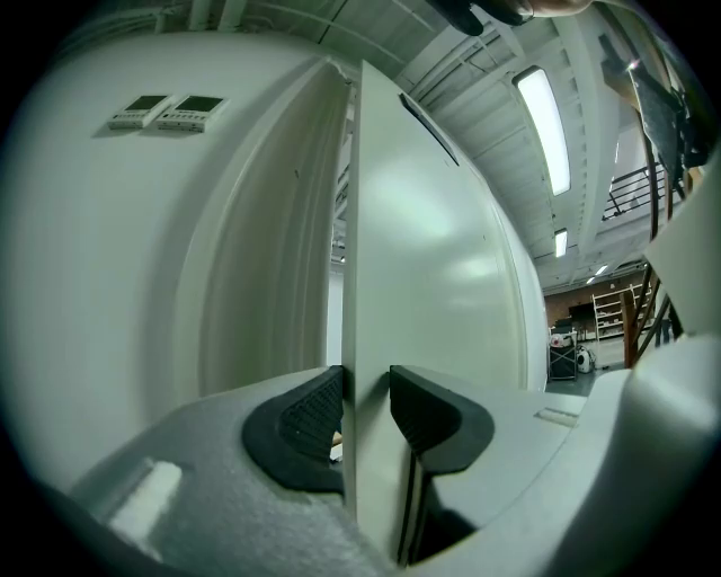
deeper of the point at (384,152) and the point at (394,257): the point at (384,152)
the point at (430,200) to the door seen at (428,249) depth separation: 0.039 meters
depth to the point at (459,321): 0.175 meters
